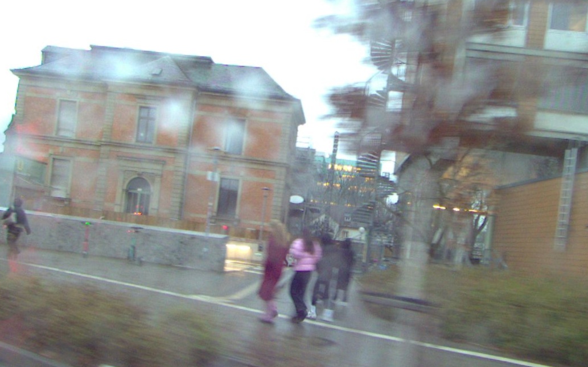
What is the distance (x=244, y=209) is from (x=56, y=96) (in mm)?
15715

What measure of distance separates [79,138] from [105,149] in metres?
2.52

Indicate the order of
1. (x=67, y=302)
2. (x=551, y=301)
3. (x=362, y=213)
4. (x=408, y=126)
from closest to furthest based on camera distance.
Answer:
(x=408, y=126) < (x=67, y=302) < (x=551, y=301) < (x=362, y=213)

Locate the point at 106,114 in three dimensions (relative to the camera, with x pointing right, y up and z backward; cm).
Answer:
(-1311, 457, -3986)

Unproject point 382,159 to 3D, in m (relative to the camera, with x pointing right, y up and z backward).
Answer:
(0.73, 0.19, -4.75)

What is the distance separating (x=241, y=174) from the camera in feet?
130

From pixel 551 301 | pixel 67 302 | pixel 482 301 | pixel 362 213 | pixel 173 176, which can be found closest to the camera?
pixel 67 302

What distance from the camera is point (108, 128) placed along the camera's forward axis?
39751mm

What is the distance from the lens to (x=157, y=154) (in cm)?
3926

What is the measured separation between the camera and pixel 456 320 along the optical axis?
10.4 meters

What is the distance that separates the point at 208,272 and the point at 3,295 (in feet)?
41.3

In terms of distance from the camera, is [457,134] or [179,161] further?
[179,161]

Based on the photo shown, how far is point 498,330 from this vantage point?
31.4ft

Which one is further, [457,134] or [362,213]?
[362,213]

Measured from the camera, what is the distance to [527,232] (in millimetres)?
24262

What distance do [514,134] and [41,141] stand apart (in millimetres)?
41196

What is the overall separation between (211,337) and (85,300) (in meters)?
1.69

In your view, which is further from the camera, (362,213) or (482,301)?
(362,213)

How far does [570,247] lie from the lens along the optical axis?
20.6m

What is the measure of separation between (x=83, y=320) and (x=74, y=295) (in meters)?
0.96

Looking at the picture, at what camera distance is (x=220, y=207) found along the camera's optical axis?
3964 centimetres

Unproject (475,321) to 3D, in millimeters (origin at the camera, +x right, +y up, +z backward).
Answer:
(3353, -2462, -10179)

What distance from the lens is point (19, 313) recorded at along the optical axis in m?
6.38
